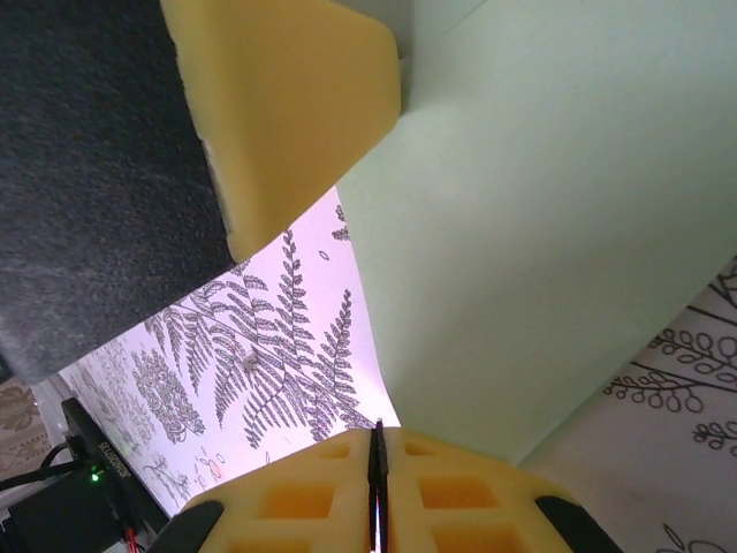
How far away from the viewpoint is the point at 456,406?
91 millimetres

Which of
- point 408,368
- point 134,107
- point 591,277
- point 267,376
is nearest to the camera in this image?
point 134,107

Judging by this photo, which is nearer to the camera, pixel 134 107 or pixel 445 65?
pixel 134 107

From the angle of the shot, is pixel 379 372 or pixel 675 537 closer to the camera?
pixel 675 537

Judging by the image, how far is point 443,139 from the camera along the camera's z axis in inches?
2.96

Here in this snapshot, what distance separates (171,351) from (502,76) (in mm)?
177

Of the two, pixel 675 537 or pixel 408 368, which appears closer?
pixel 675 537

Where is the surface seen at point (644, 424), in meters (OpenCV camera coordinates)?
(0.041, 0.022, 0.067)

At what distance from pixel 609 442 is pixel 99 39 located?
8.6 centimetres

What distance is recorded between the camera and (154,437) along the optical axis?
10.02 inches

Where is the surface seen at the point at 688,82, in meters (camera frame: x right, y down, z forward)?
(0.037, -0.023, 0.052)

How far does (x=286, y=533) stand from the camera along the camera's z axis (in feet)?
0.187

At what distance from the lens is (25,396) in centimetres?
57.2

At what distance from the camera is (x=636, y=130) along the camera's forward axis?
0.057 m

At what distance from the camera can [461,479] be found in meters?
0.070

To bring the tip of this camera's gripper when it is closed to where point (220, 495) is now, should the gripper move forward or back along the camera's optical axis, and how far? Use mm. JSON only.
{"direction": "back", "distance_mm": 29}

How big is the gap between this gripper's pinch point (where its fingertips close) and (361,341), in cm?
2.4

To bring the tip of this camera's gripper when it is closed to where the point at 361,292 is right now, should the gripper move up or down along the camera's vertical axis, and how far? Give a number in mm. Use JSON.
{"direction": "up", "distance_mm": 32}

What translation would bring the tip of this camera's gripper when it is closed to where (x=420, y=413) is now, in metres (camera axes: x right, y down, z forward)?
(0.010, -0.006, 0.005)

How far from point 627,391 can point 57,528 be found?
1.238 ft

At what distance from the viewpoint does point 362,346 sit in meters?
0.106

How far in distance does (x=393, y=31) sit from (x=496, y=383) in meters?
0.064

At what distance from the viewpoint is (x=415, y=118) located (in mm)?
78

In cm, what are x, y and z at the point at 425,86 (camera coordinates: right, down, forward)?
(0.9, -3.1, 7.4)

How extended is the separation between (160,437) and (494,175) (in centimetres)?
24.4

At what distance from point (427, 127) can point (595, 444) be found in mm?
60

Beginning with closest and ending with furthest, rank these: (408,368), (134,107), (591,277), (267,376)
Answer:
(134,107)
(591,277)
(408,368)
(267,376)
